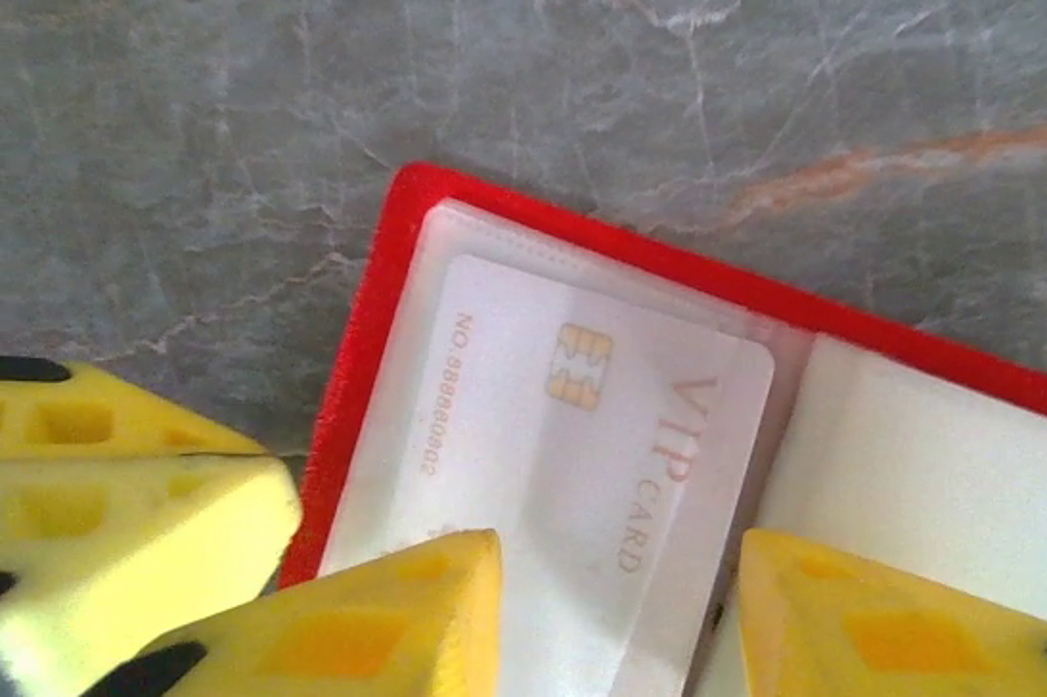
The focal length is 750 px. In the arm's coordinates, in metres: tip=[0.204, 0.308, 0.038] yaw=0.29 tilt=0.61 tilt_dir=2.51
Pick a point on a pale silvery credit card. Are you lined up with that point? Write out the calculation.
Pale silvery credit card: at (575, 445)
Where the gripper would land, going straight down: (656, 538)
Offset right in the image: about -0.013 m
Offset up in the image: about 0.011 m
Image right, in the arm's axes = (cos(yaw), sin(yaw)) = (cos(0.29), sin(0.29)) = (0.958, 0.286)
Image up, in the arm's axes = (-sin(yaw), cos(yaw)) = (-0.286, 0.958)
Move = offset right * image right + offset up * image up = -0.013 * (0.958, 0.286) + 0.011 * (-0.286, 0.958) = (-0.016, 0.007) m
Target = tip + move = (0.204, 0.308) + (-0.016, 0.007) = (0.188, 0.315) m
Distance to move = sqrt((-0.016)^2 + 0.007^2) = 0.017 m
Lined up (within 0.02 m)? 0.017 < 0.02, so yes
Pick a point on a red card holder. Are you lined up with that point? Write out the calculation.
Red card holder: at (364, 349)
Where the gripper would land, going straight down: (656, 538)
Offset right in the image: about -0.057 m
Offset up in the image: about 0.024 m
Image right, in the arm's axes = (cos(yaw), sin(yaw)) = (cos(0.29), sin(0.29)) = (0.958, 0.286)
Image up, in the arm's axes = (-sin(yaw), cos(yaw)) = (-0.286, 0.958)
Move = offset right * image right + offset up * image up = -0.057 * (0.958, 0.286) + 0.024 * (-0.286, 0.958) = (-0.061, 0.007) m
Target = tip + move = (0.204, 0.308) + (-0.061, 0.007) = (0.143, 0.315) m
Distance to move = sqrt((-0.061)^2 + 0.007^2) = 0.061 m
Lined up (within 0.02 m)? 0.061 >= 0.02, so no
